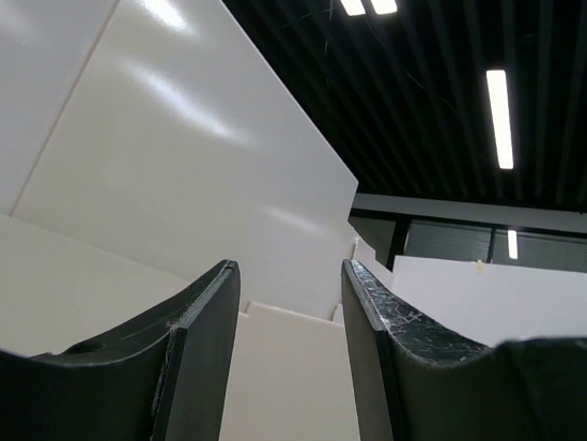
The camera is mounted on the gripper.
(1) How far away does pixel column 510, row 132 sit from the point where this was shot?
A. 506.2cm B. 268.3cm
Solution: B.
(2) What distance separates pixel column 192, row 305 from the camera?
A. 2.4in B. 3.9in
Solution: B.
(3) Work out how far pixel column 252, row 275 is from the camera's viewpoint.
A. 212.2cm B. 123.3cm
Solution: B.
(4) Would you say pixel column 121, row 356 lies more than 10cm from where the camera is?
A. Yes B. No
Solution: B.
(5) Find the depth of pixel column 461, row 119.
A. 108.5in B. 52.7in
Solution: A.
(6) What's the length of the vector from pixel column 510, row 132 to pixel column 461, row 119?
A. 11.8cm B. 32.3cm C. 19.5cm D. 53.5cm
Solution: B.
